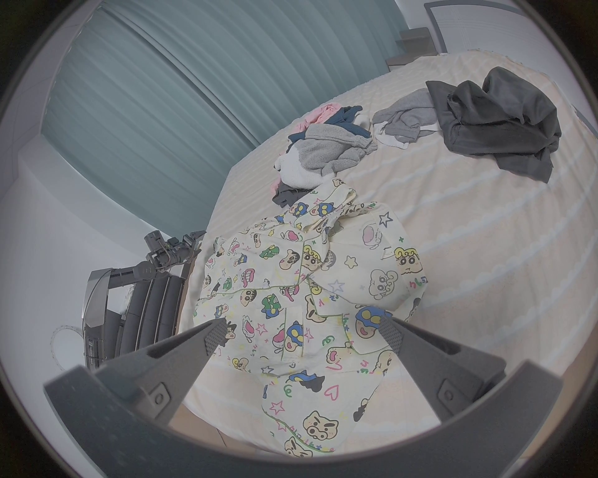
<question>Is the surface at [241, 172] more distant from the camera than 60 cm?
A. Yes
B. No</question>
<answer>A.</answer>
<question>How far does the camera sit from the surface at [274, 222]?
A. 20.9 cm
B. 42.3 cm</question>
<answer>B.</answer>
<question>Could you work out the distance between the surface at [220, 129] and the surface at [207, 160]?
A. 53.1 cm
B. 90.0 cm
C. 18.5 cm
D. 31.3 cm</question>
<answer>D.</answer>
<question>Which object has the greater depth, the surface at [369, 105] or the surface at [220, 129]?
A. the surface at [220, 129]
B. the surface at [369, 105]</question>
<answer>A.</answer>
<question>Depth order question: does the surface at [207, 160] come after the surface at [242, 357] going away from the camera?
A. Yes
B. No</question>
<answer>A.</answer>
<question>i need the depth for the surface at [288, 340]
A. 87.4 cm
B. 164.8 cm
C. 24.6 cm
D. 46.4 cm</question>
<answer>C.</answer>
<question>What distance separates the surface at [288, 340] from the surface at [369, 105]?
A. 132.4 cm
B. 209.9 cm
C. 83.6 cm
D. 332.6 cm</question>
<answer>C.</answer>
